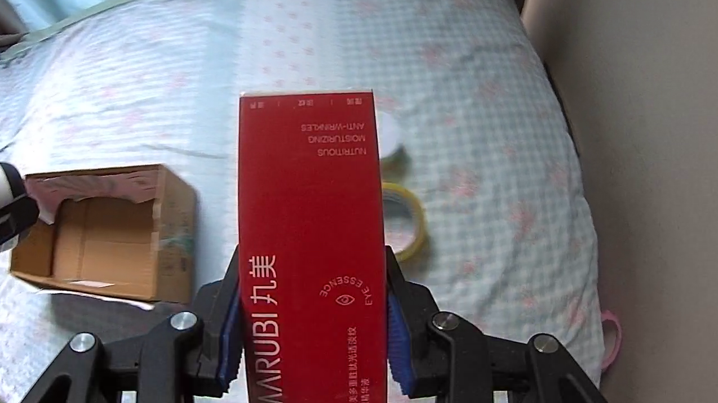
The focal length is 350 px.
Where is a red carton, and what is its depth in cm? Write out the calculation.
Position in the image: (311, 249)
Endpoints: (239, 263), (384, 258)
Apparent size = √((384 - 239)² + (263 - 258)²) = 145 px
Real size ≈ 4.1 cm
Depth = focal length × real size / apparent size = 350 × 4.1 / 145 = 9.9 cm
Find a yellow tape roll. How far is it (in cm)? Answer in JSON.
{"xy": [393, 192], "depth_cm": 40.0}
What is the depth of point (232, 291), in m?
0.089
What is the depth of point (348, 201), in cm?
9.5
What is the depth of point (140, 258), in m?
0.454
